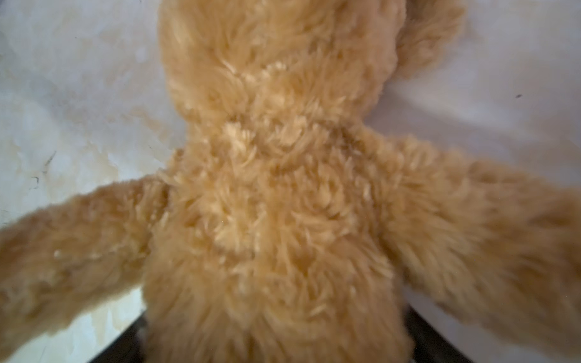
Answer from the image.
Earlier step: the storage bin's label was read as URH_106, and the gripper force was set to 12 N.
At what distance from the camera does the spot at x=76, y=224 appear? In mm, please.
70 mm.

Can you tell how far the torso seen at x=277, y=185 is from the camera? In mm, please.
63 mm.

Depth reading at the spot at x=419, y=23? In mm, please.
125 mm.

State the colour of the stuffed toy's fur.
The fur is golden tan.

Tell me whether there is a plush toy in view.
Yes, there is a plush toy in view.

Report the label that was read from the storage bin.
The storage bin's label was URH_106.

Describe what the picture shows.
A fluffy tan stuffed toy lies with its limbs spread on a pale, marbled surface, with dark parts just visible at the bottom edge.

Estimate the true distance between the torso seen at x=277, y=185 and the spot at x=419, y=23. In mm, please.
134 mm.

